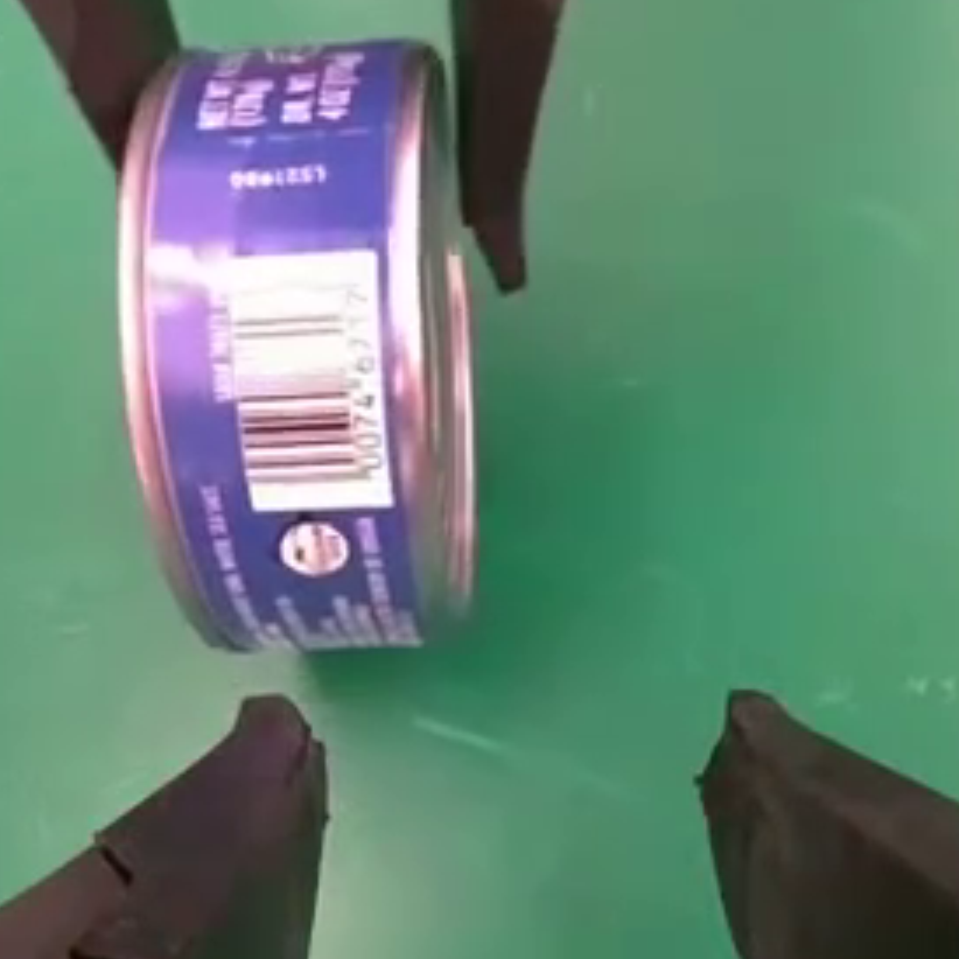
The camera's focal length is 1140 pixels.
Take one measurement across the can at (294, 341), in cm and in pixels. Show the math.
Physical span ≈ 7.2 cm
Edge pixels: (278, 51), (312, 648)
Span in pixels = √((312 − 278)² + (648 − 51)²) = 598 px
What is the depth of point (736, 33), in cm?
23.5
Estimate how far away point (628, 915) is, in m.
0.170
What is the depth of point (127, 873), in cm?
7.0
